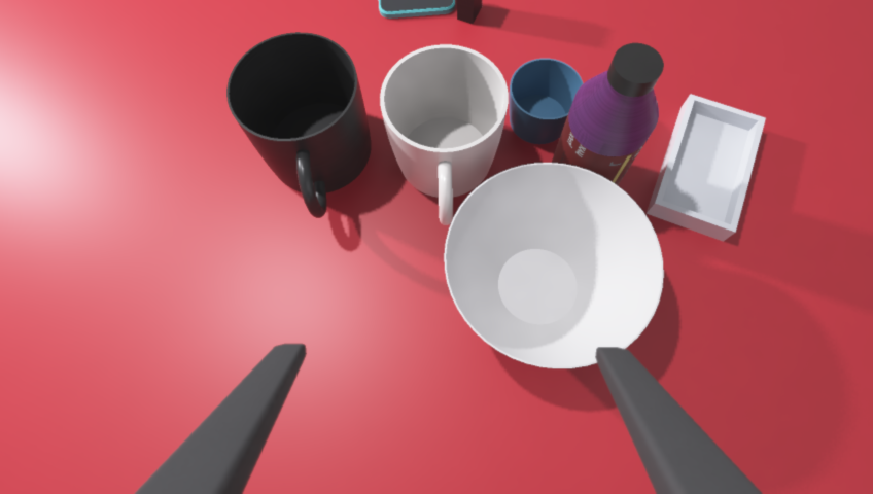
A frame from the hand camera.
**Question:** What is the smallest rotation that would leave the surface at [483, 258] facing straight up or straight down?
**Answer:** About 56 degrees.

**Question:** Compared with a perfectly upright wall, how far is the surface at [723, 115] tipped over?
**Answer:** About 2 degrees.

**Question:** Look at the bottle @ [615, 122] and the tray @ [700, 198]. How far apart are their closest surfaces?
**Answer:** About 1.2 in.

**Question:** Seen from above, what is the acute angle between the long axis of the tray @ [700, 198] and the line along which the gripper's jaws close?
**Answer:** About 67 degrees.

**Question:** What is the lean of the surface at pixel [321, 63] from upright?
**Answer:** About 1 degree.

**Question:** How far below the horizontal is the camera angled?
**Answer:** About 70 degrees.

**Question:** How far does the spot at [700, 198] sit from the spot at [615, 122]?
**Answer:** About 6.1 in.

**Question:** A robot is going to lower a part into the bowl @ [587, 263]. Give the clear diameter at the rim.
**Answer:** About 5.7 in.

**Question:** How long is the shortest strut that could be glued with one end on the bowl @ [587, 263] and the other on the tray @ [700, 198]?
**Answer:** About 2.3 in.

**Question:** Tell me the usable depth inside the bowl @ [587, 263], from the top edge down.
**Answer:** About 2.7 in.

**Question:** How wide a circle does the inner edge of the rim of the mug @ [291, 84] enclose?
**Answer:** About 3.7 in.

